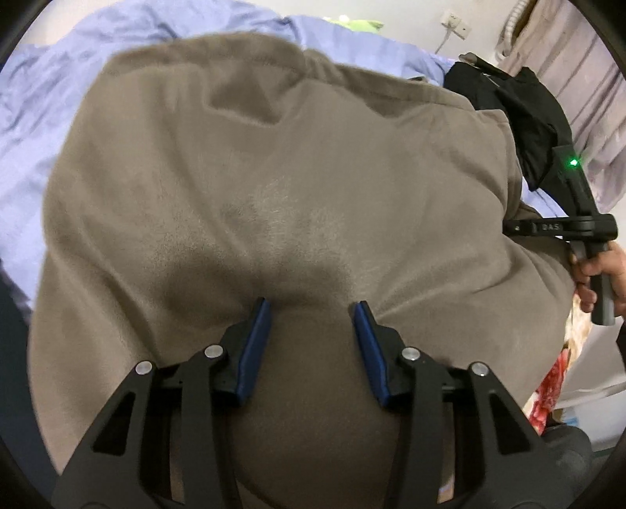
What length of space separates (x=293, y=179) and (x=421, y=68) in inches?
20.62

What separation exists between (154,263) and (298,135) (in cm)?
12.1

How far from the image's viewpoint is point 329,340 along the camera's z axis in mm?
113

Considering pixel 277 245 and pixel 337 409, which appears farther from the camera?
pixel 277 245

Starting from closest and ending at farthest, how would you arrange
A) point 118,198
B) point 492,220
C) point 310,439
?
point 310,439, point 118,198, point 492,220

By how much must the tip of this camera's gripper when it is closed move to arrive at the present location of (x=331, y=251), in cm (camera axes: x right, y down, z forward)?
(1.2, -3.5, 0.0)

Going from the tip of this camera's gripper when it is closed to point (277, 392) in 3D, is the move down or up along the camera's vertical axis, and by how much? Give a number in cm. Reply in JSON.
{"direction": "down", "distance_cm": 2.5}

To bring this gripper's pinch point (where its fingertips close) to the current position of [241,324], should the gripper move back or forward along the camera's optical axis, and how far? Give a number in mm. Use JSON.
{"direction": "back", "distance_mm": 33}

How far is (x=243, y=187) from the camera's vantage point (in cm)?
12.9

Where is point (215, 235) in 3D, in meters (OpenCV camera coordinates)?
(-0.049, -0.009, 0.116)

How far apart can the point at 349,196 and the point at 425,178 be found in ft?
0.231

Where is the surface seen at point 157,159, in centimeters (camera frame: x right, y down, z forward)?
(-8.9, -5.4, 11.1)

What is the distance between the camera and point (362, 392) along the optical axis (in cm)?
8.6

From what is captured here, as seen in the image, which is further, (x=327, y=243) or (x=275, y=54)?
(x=275, y=54)

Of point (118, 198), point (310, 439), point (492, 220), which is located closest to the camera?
point (310, 439)

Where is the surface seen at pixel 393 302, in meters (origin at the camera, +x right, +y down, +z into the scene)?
(0.049, 0.030, 0.134)

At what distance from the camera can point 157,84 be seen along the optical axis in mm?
115

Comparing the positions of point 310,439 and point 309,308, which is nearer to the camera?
point 310,439

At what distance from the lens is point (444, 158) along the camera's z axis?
17.4cm

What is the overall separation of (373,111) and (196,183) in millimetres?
157

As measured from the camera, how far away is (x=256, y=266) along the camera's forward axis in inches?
4.75

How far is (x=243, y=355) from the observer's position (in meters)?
0.079

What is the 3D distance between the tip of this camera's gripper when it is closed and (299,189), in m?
0.072

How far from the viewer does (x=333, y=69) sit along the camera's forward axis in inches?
6.74

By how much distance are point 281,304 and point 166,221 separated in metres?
0.076

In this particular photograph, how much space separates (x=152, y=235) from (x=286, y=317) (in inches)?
3.25

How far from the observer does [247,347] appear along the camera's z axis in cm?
8.3
